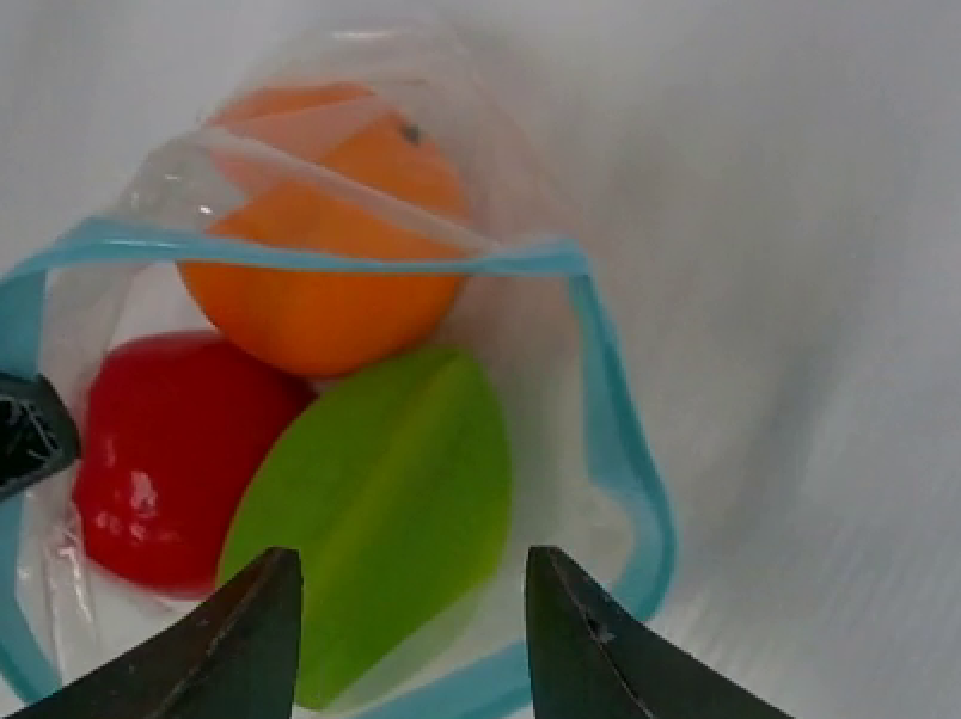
Operator: Turned a quarter turn counterclockwise, would the red ball at (168, 459) sit above the orange ball at (321, 240) in the picture?
Robot: no
Operator: To blur out the red ball at (168, 459) for privacy, which half of the image should I blur, left or right?
Robot: left
Operator: Where would the orange ball at (321, 240) land, top or bottom, once the image is given a quarter-turn counterclockwise?
Robot: bottom
Operator: If a horizontal line sweeps down the photo from its top edge, which would it touch first, the orange ball at (321, 240) or the red ball at (168, 459)?
Robot: the orange ball
